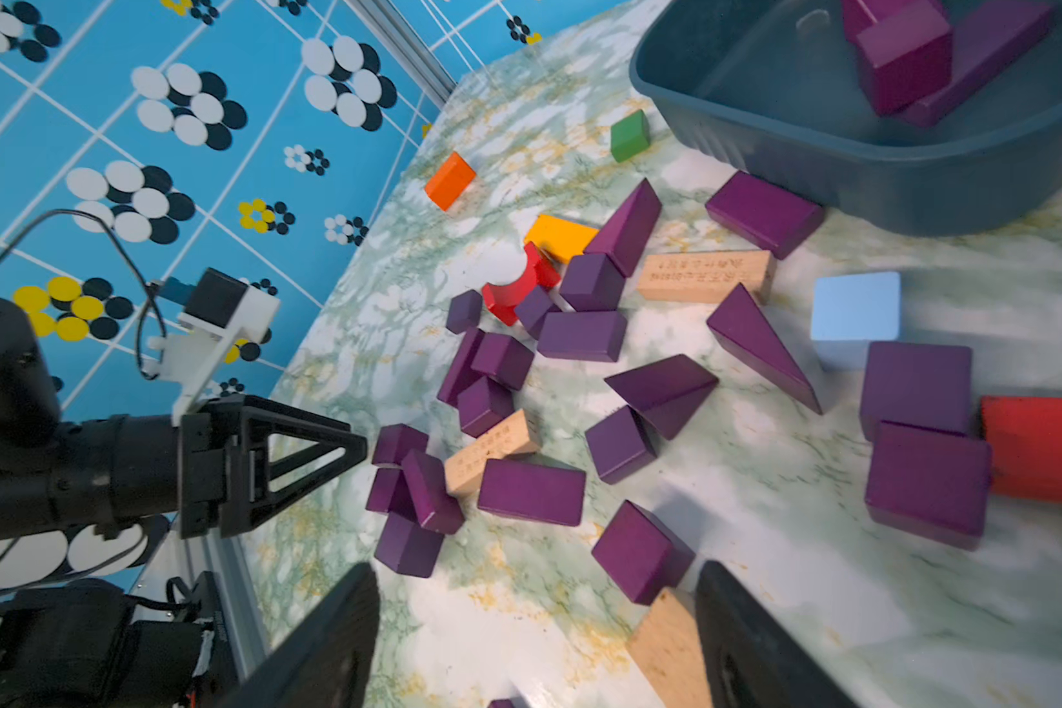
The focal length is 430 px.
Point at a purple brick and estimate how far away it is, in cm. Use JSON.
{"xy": [644, 559], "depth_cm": 18.5}
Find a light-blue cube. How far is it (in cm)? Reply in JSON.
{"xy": [855, 317], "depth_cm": 17.8}
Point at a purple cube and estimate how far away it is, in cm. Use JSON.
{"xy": [928, 483], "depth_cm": 14.4}
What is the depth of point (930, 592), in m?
0.153
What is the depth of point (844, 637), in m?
0.160
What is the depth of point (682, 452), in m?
0.225
